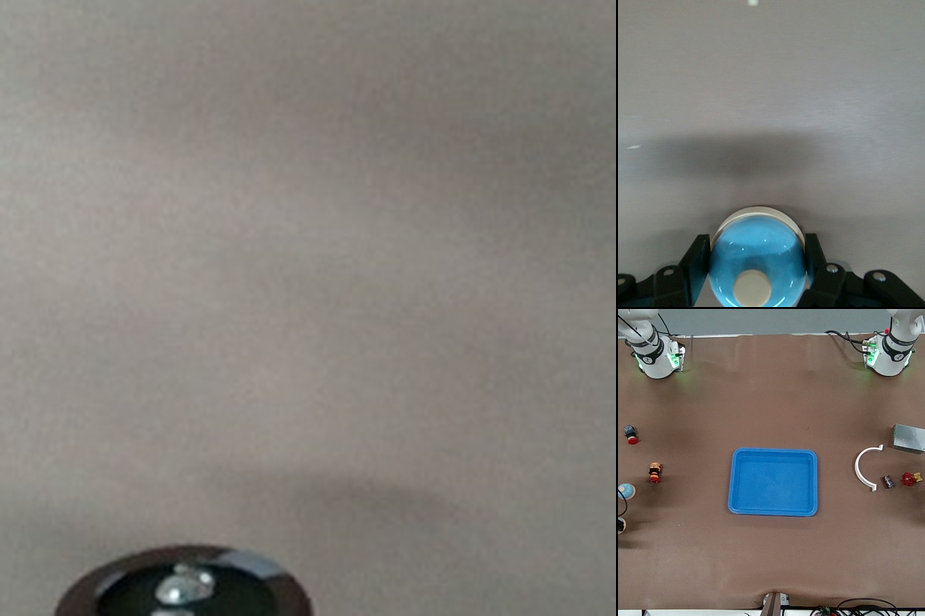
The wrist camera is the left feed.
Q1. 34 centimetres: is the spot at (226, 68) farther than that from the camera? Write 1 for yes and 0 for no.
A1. 0

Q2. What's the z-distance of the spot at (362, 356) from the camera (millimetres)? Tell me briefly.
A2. The distance between the lens and the spot at (362, 356) is 177 millimetres.

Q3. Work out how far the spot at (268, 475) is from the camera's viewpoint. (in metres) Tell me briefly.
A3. From where the picture was taken, the spot at (268, 475) is about 0.184 metres away.

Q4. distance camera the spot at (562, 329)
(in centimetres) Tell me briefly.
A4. In this image, the depth of the spot at (562, 329) is roughly 17.5 centimetres.

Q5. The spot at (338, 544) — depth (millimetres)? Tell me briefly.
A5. From the viewpoint of this photo, the spot at (338, 544) is 187 millimetres away.

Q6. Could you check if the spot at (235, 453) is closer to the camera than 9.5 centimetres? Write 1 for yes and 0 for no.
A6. 0

